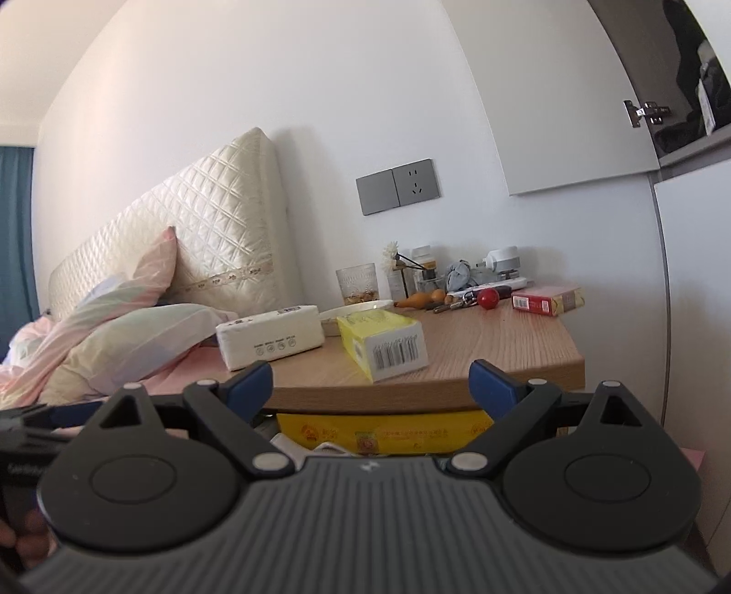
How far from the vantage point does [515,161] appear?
0.600m

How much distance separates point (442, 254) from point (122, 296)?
2.308ft

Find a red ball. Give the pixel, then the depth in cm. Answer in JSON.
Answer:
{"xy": [488, 299], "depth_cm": 45.5}

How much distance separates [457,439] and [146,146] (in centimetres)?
133.2

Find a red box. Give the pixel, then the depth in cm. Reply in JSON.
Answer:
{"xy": [547, 299], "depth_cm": 33.8}

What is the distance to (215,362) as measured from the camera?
1.819ft

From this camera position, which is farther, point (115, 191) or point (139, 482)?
point (115, 191)

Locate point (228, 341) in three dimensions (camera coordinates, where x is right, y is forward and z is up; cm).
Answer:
(-17.6, 39.0, -7.3)

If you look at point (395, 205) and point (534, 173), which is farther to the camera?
point (395, 205)

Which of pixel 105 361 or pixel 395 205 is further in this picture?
pixel 395 205

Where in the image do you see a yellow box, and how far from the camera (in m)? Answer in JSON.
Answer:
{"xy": [383, 340], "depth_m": 0.273}

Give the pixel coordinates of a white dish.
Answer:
(354,311)

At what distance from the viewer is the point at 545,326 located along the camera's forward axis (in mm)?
309

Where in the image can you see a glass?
(358, 282)

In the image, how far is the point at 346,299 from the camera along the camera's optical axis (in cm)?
65.3

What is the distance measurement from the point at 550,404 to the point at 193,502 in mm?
82

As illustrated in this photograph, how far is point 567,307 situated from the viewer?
1.092 feet

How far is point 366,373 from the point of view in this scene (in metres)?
0.292

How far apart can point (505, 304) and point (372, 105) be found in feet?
1.756

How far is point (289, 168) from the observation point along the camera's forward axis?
31.44 inches

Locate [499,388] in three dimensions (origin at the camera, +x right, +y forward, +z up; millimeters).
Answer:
(42, 103, -35)

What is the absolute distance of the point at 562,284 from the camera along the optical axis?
2.025 ft

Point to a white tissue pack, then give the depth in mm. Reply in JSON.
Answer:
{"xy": [271, 333], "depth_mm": 418}
